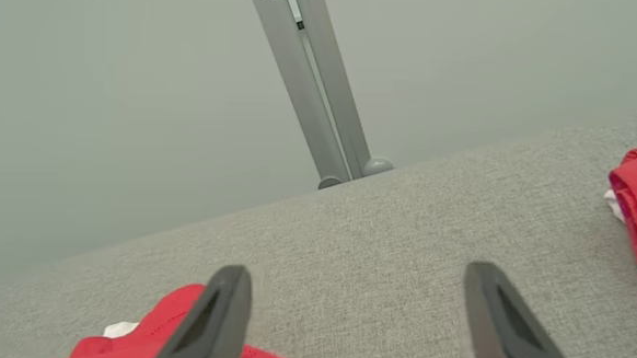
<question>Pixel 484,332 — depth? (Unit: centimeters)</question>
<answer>Approximately 9.1 centimeters.</answer>
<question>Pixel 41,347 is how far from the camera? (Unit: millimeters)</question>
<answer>Somewhere near 325 millimeters.</answer>
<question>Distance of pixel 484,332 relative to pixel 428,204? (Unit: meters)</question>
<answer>I'd say 0.251 meters.</answer>
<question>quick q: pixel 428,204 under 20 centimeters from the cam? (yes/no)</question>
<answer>No.</answer>
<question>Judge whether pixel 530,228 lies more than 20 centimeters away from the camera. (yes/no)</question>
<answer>Yes.</answer>
